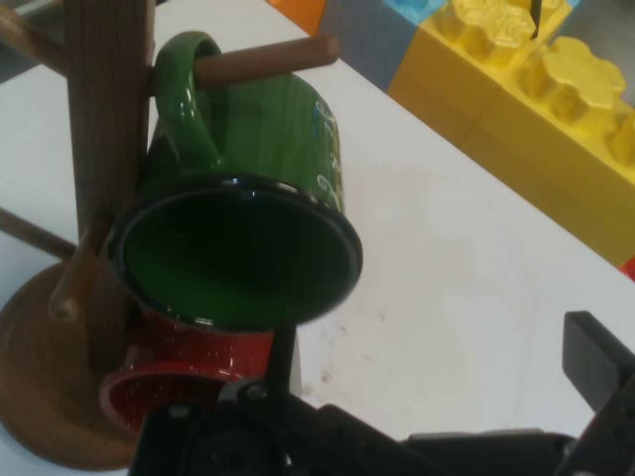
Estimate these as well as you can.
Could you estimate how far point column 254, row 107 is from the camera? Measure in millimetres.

224mm

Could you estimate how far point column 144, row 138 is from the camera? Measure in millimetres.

216mm

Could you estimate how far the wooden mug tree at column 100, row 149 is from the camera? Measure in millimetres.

213mm

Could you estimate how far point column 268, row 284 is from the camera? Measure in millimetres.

256mm

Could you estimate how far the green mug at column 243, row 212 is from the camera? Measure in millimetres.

268mm

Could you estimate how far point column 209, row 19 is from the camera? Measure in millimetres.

606mm

